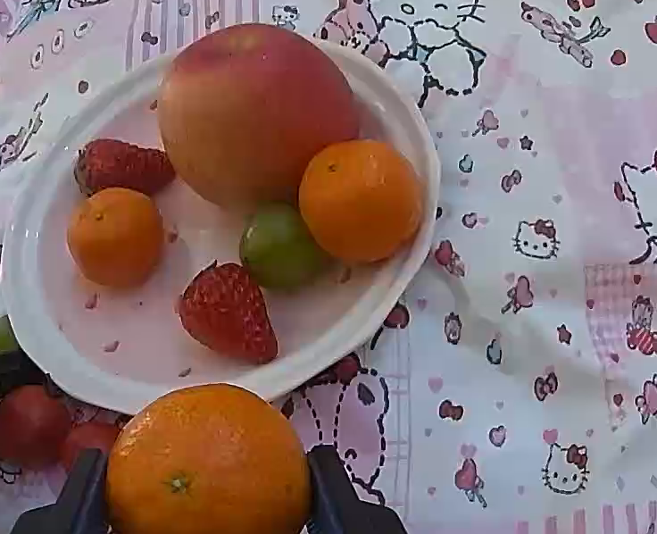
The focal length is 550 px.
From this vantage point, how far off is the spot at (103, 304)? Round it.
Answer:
Estimated at 23 cm.
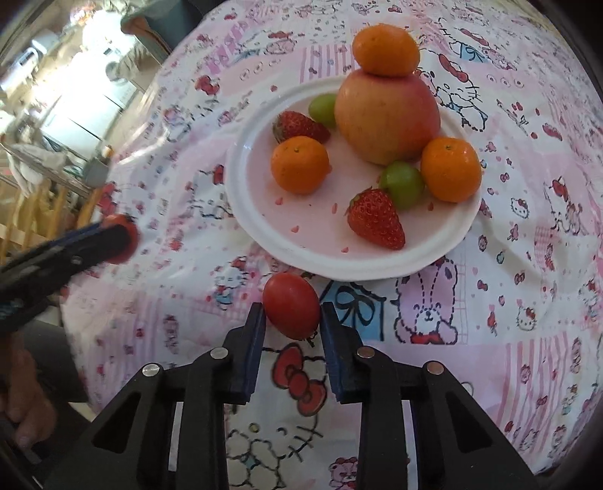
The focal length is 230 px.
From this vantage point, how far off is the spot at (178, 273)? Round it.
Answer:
Estimated at 17 cm.
